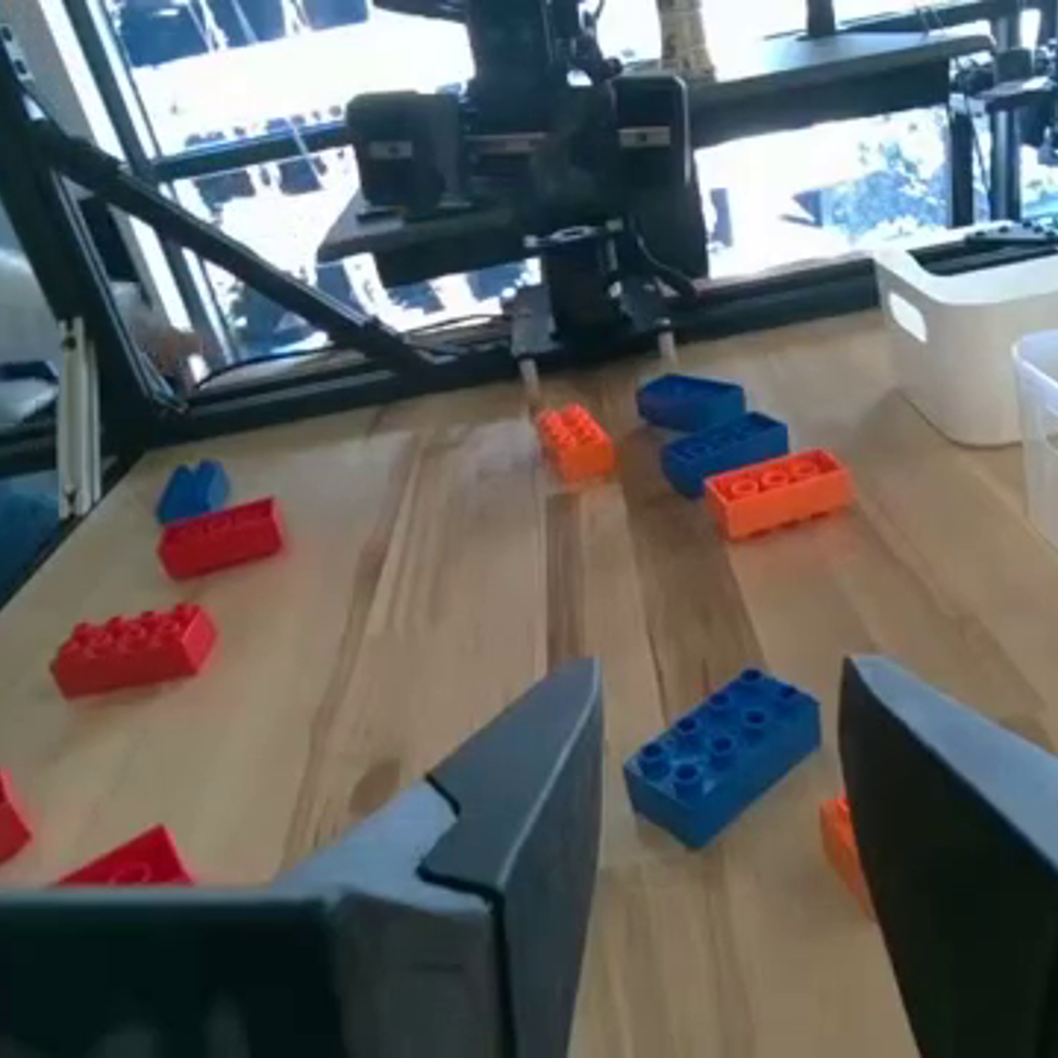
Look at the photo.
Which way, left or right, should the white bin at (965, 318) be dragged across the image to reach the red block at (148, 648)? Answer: Left.
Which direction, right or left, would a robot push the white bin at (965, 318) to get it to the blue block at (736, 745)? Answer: Left.
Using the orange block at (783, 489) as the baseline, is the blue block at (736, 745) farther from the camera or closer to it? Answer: Closer.
